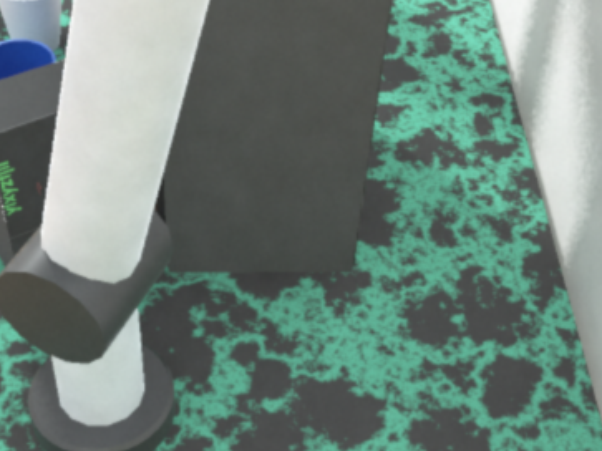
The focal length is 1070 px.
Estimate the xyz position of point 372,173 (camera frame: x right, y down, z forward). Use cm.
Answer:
(8.0, -5.9, 120.6)

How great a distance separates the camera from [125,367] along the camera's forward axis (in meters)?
0.877

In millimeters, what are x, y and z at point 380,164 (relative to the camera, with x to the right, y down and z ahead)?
(90, -69, 1216)

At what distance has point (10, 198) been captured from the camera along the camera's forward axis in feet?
3.178

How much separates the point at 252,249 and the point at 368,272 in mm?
125

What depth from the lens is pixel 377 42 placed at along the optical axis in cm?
89.1

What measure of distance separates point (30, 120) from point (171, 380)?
261 mm

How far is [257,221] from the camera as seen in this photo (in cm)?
103.9

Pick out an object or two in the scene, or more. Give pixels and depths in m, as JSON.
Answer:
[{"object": "cup", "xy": [30, 12], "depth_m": 1.257}]

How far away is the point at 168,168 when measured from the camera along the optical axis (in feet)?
3.219

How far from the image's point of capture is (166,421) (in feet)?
3.072

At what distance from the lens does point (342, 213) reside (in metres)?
1.037

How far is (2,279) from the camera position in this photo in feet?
2.565

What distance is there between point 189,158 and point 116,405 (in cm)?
23.1
